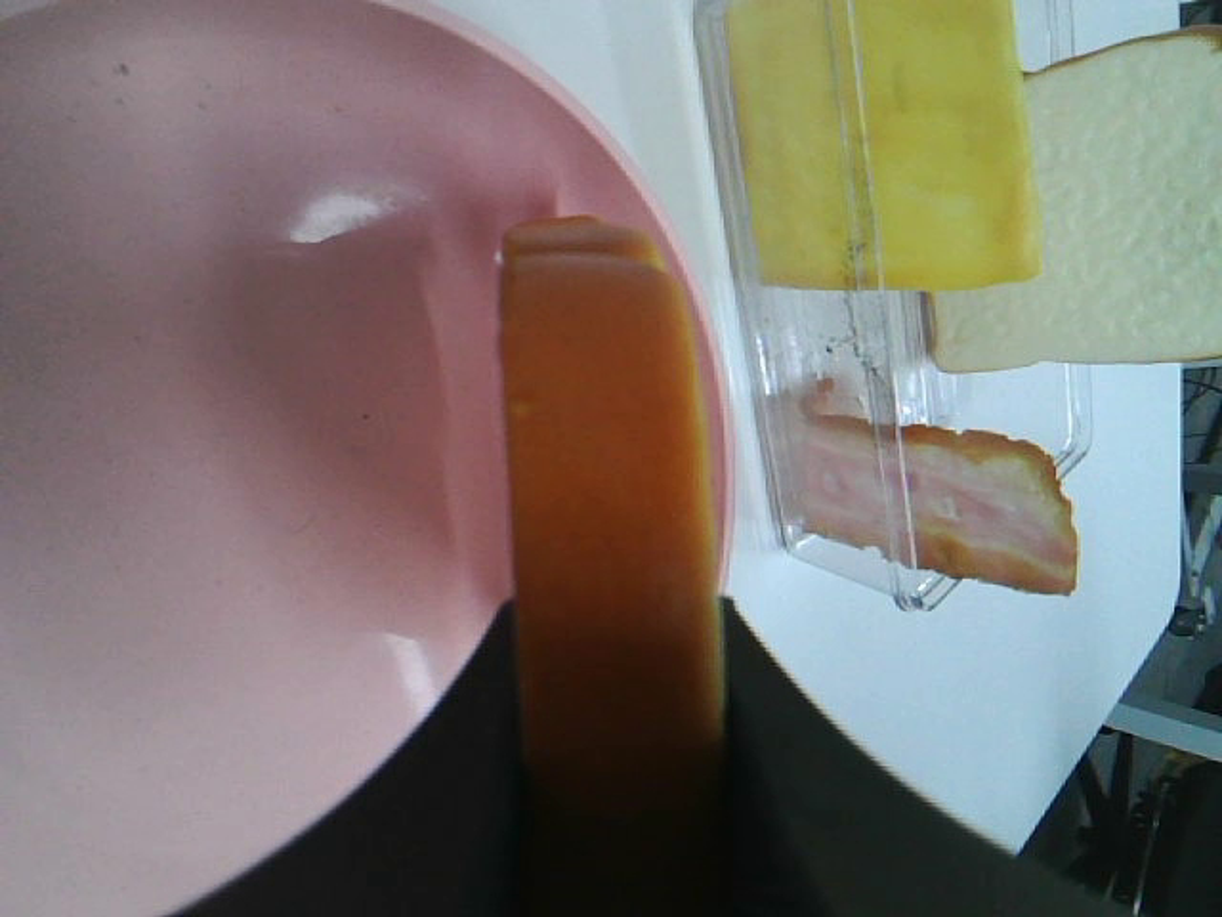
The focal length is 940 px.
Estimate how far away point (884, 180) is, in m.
0.238
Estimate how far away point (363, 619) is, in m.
0.203
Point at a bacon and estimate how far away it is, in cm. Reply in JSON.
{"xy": [990, 511], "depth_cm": 24.8}
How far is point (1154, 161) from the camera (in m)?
0.297
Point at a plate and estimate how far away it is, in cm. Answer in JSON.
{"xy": [260, 199], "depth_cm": 17.9}
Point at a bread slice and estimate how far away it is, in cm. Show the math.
Position in the image: (1127, 115)
Edge pixels: (1077, 60), (1077, 362)
Size in pixels = 362 - 60 = 302 px
Real size ≈ 9.9 cm
Distance = focal length × real size / size in pixels = 940 × 9.9 / 302 = 30.8 cm
